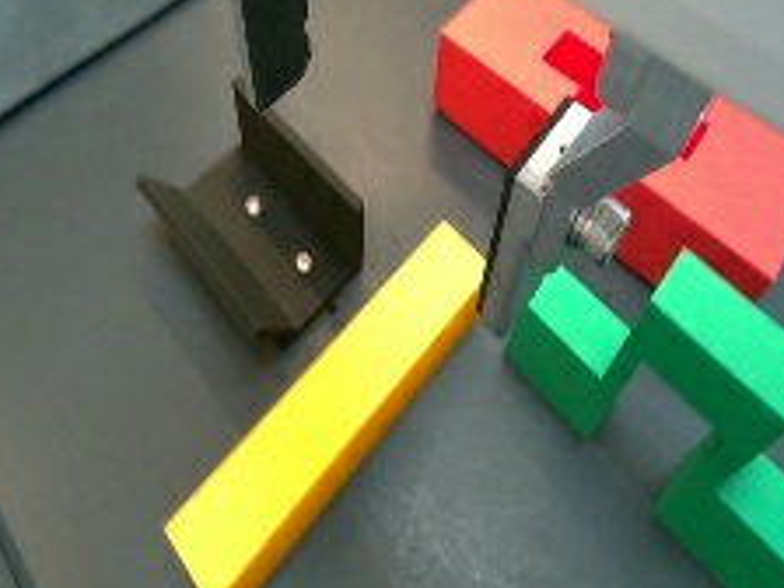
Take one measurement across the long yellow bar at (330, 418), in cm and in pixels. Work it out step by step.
Real size ≈ 5.1 cm
Edge pixels: (291, 387), (370, 451)
Size in the image = √((370 - 291)² + (451 - 387)²) = 102 px
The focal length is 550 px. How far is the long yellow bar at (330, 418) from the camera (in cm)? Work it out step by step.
Depth = focal length · real size / size in the image = 550 · 5.1 / 102 = 27.5 cm
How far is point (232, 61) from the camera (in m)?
0.448
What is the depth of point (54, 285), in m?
0.357
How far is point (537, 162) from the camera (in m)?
0.109
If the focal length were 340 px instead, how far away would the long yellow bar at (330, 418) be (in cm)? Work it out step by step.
Depth = focal length · real size / size in the image = 340 · 5.1 / 102 = 17.0 cm
